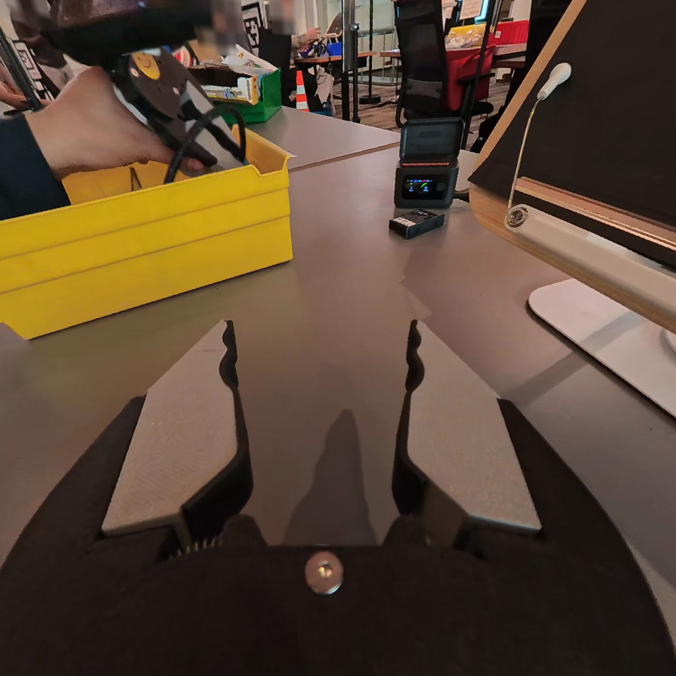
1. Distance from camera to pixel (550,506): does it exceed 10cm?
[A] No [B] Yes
A
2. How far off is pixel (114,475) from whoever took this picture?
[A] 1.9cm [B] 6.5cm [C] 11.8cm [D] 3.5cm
B
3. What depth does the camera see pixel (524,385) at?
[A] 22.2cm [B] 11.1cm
A
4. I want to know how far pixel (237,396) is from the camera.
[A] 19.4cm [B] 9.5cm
B
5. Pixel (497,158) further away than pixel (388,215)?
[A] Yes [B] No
B
